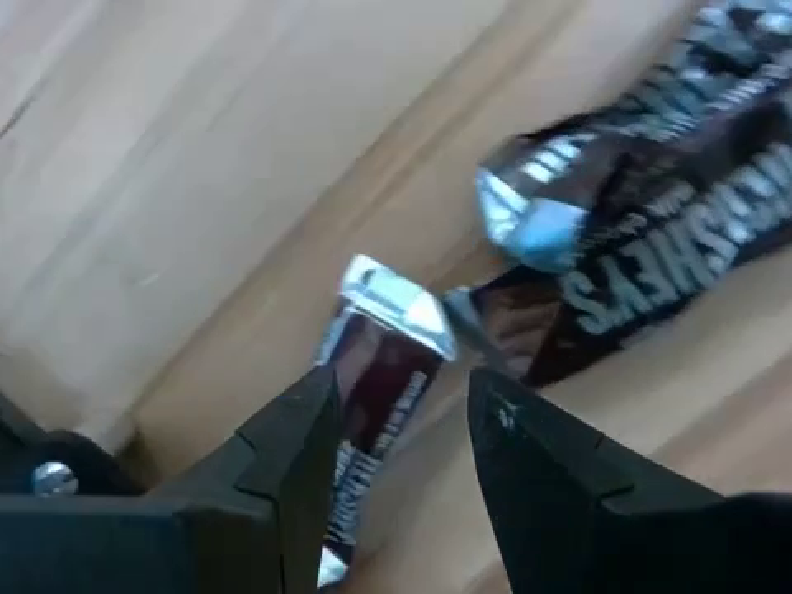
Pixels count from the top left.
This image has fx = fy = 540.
Locate the silvery wrapper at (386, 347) first; is the dark brown candy bar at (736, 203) on its left or right side in the image?
Right.
which way vertically in the image should the gripper go to move toward the dark brown candy bar, down or up?
Up.
